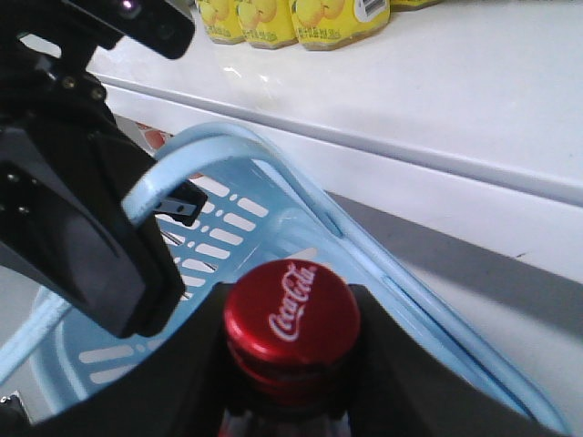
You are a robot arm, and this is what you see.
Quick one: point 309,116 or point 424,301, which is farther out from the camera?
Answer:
Point 309,116
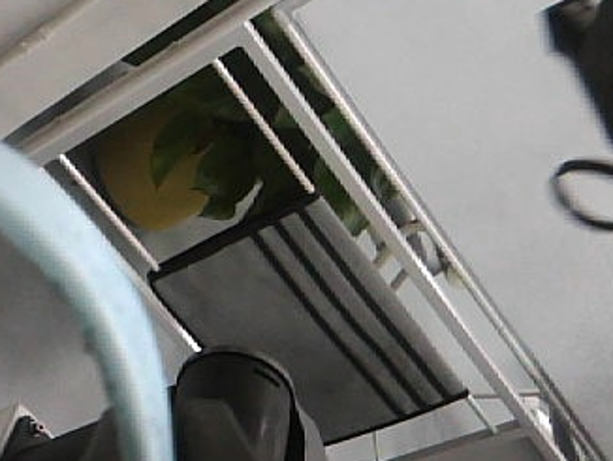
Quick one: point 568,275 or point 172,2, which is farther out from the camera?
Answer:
Point 172,2
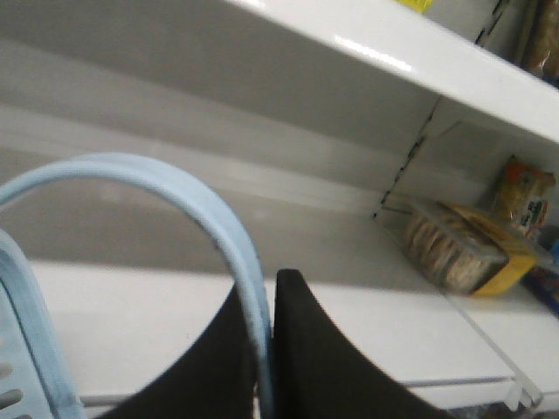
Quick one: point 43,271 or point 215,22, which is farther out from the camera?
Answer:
Point 215,22
